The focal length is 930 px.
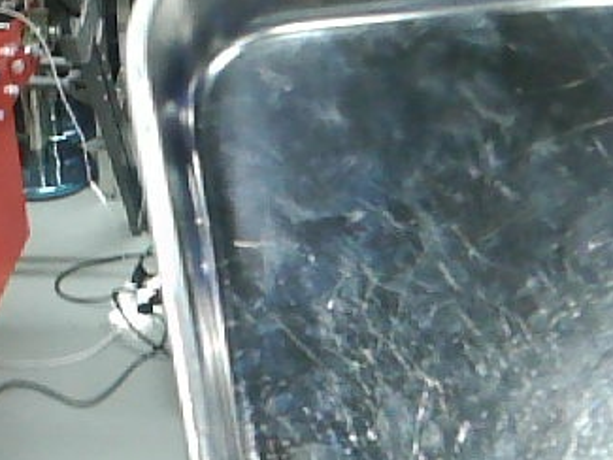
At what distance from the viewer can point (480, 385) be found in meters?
0.165

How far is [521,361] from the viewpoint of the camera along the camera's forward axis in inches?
6.56

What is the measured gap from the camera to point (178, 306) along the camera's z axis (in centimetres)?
14.0

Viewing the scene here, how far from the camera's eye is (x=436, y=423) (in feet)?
0.534

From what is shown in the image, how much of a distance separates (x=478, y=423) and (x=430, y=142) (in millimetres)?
50

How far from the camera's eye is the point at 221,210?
6.37 inches

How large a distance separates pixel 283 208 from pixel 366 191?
1.5 centimetres

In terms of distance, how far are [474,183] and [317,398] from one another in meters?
0.047

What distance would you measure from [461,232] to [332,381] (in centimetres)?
3.5

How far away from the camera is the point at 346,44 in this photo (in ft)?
0.560

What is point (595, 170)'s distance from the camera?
17.5 centimetres

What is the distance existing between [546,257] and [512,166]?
17mm

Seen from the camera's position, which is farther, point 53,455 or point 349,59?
point 53,455

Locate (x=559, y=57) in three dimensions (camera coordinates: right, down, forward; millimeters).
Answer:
(45, -31, 177)

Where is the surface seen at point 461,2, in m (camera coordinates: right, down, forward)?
(0.028, -0.042, 0.179)

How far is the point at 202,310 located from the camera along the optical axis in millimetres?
156

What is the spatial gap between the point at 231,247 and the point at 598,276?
6.5 cm

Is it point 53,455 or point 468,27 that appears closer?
point 468,27

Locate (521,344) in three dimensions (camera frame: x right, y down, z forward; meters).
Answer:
(0.037, 0.020, 0.167)

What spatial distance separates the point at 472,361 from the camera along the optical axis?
166 millimetres
